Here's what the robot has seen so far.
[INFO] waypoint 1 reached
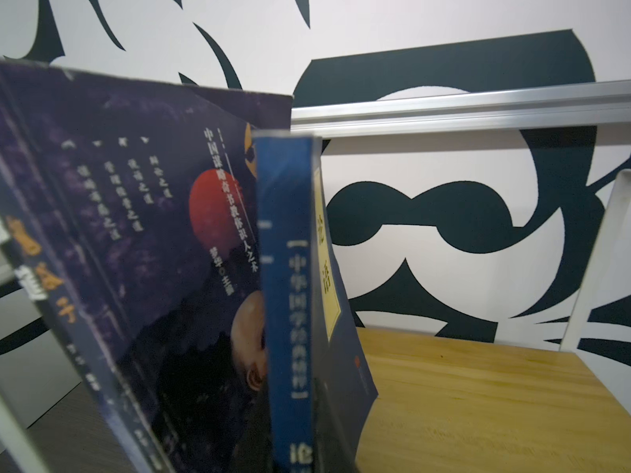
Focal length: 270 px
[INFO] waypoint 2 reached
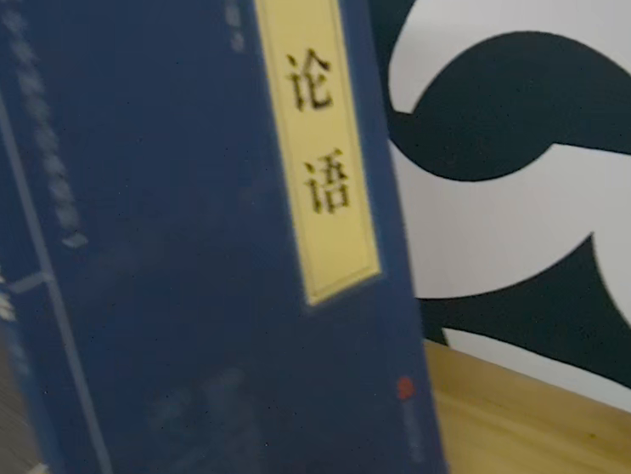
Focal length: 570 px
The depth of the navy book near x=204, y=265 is 14.7 centimetres.
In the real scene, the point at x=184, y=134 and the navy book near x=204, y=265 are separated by 3.1 centimetres, point to point.
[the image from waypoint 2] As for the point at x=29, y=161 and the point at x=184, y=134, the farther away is the point at x=184, y=134.
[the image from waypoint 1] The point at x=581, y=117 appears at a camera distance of 23.4 centimetres.
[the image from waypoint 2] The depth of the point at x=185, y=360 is 14.3 centimetres.
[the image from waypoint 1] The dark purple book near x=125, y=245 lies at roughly 8.1 centimetres from the camera.
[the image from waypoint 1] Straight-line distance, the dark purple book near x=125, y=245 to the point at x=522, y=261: 37.8 centimetres.
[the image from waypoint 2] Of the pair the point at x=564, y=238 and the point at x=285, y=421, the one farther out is the point at x=564, y=238.
